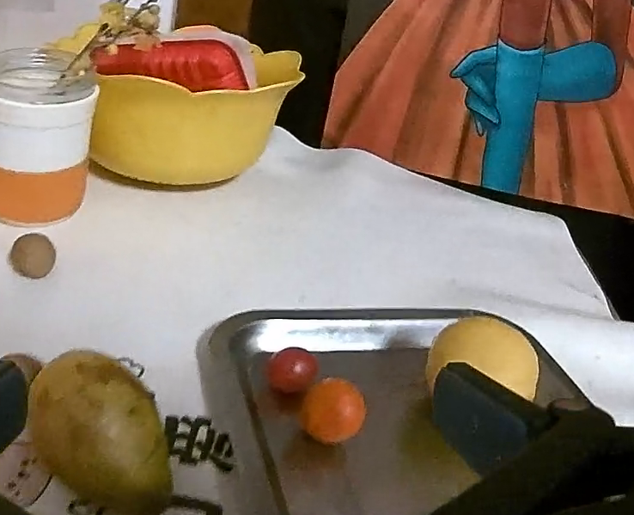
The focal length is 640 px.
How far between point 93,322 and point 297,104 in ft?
1.974

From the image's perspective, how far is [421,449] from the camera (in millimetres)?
304

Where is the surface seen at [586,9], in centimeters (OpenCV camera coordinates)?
(39.3, -33.9, 80.0)

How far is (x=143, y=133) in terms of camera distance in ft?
1.466

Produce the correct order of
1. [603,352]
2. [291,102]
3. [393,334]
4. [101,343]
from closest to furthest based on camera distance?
[101,343], [393,334], [603,352], [291,102]

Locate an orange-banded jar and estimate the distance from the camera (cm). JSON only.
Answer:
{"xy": [34, 137], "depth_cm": 37.0}

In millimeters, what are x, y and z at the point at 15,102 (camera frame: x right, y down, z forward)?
(-185, -95, 354)

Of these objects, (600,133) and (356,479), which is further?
(600,133)

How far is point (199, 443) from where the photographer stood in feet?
0.913

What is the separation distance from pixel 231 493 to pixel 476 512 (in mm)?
205

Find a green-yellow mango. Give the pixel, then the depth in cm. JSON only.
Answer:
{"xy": [100, 430], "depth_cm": 21.5}

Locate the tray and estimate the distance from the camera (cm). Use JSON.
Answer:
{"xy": [225, 348], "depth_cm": 32.5}

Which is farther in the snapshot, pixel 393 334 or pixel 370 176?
pixel 370 176

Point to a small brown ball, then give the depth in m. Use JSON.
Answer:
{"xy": [32, 255], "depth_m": 0.348}

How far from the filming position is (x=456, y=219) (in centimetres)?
57.3

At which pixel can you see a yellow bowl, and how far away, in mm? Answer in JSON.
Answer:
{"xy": [195, 125], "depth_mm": 447}

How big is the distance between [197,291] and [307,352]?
9.9 cm

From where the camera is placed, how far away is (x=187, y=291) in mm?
387

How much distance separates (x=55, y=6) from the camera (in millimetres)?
464

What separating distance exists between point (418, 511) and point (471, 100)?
0.705 metres

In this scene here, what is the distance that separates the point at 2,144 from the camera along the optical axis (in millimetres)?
368

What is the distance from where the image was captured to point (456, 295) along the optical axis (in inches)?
17.87
